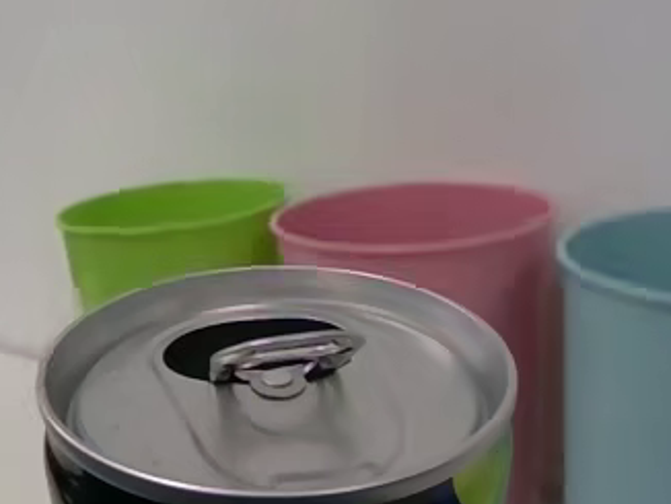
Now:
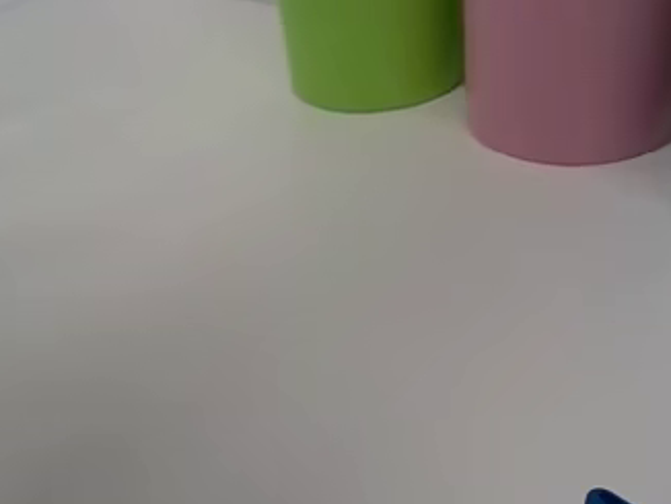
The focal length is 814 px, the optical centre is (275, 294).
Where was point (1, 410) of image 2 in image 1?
out of view
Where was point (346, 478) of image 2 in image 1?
out of view
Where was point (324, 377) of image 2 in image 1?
out of view
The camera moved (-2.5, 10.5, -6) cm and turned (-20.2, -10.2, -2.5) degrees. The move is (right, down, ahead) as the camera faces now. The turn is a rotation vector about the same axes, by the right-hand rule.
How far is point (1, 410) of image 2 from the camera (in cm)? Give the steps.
Same point in image 1: out of view, so can't triangulate
Estimated depth ≈ 42.3 cm
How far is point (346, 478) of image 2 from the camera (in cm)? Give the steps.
Same point in image 1: out of view, so can't triangulate
Estimated depth ≈ 35.8 cm
